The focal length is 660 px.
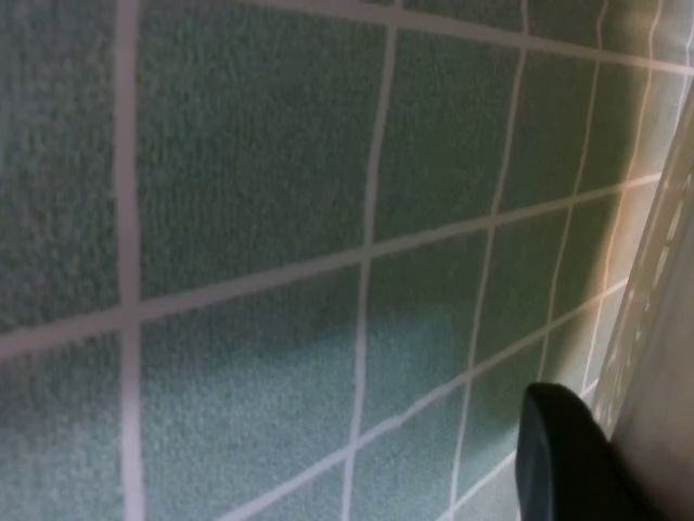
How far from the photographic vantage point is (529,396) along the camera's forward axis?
0.362 ft

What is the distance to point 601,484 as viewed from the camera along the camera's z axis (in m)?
0.081

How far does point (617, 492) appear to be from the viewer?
0.079 meters

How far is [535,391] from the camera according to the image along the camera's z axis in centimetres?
11.0

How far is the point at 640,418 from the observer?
109mm
